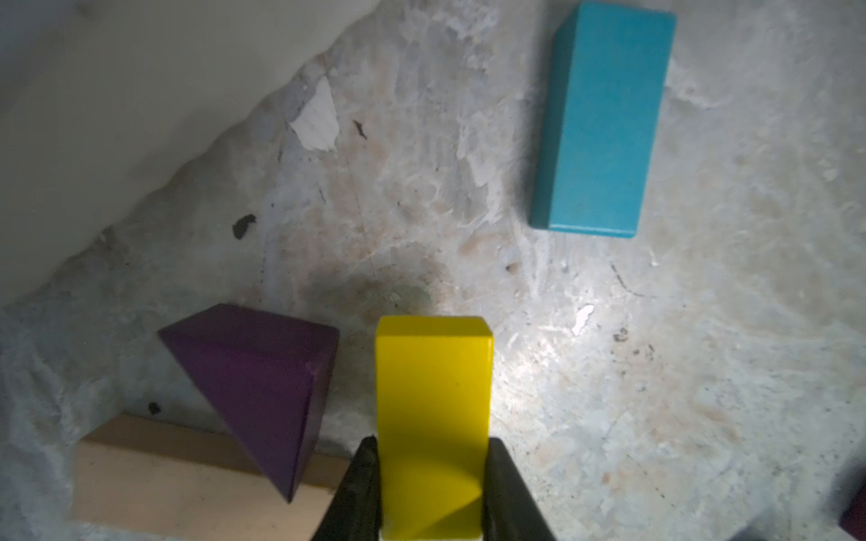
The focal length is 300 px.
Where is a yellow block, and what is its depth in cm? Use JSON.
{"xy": [434, 354], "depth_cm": 7.5}
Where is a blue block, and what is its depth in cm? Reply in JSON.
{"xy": [611, 42], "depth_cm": 8.5}
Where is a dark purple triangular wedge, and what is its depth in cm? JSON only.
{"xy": [257, 359], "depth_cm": 7.9}
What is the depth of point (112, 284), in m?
0.103
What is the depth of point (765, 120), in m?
0.105
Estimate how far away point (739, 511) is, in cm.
13.3
